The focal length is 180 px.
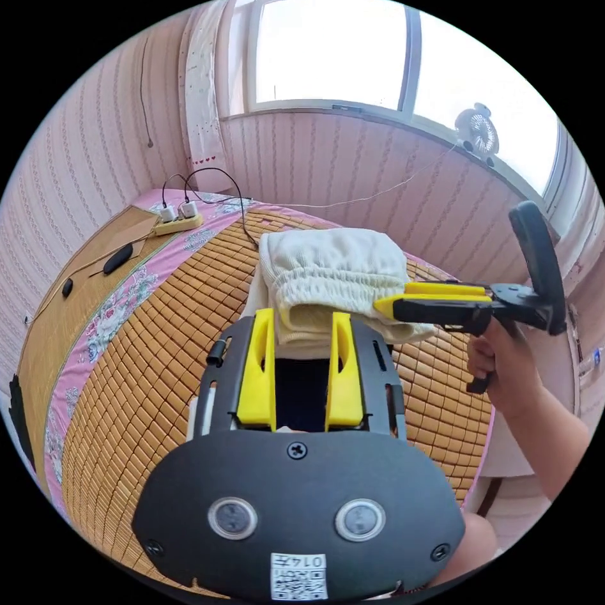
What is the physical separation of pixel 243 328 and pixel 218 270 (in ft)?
0.90

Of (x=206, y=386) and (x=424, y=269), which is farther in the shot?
(x=424, y=269)

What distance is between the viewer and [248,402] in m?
0.06

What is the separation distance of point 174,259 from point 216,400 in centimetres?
42.0

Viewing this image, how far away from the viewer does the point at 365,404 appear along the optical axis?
0.204 feet

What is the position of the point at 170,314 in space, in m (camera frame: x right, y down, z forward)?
(-0.233, 0.020, 0.267)

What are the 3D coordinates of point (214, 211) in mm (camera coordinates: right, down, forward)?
(-266, -275, 466)

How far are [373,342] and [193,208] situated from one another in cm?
53.0

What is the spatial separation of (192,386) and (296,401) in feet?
0.47

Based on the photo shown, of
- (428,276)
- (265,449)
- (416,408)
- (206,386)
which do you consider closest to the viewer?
(265,449)

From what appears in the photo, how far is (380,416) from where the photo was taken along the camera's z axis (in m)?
0.06

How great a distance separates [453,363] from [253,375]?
0.32 metres

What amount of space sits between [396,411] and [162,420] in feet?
0.93

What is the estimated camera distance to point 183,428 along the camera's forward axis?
0.548ft

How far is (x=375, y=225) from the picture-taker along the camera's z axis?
0.80 m

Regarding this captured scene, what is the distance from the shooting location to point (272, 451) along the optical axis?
0.04m

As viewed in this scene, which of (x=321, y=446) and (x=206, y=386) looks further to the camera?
(x=206, y=386)

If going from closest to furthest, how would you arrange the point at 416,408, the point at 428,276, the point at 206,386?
the point at 206,386
the point at 416,408
the point at 428,276

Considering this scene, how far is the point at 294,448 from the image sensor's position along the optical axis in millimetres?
46

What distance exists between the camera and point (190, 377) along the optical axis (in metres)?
0.21

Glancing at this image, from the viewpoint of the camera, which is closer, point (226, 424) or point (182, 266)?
point (226, 424)

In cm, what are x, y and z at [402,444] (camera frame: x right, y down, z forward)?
(3.3, 4.7, 4.2)

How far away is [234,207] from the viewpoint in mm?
475
